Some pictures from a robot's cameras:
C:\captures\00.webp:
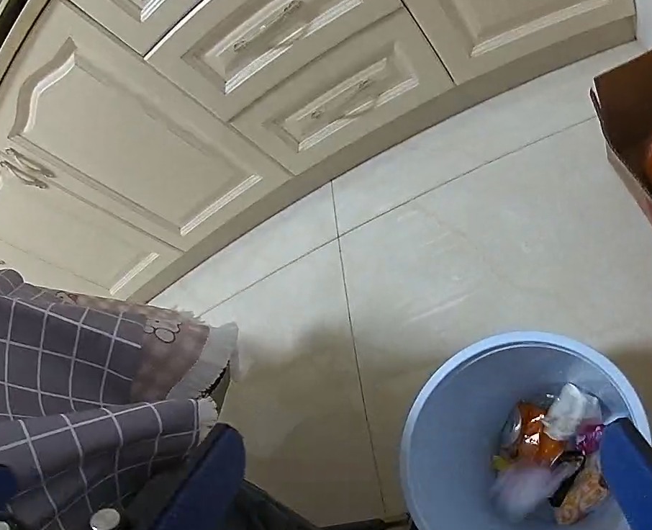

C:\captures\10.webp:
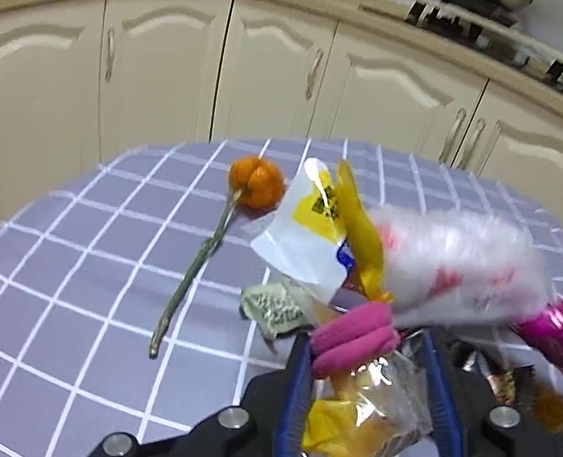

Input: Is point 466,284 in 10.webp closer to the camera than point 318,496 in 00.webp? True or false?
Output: True
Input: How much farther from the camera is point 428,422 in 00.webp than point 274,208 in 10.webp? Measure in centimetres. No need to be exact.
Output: 18
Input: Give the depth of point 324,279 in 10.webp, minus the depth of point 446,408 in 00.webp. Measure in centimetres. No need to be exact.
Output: -35
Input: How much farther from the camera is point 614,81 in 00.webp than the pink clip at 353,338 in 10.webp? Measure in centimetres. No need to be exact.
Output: 41
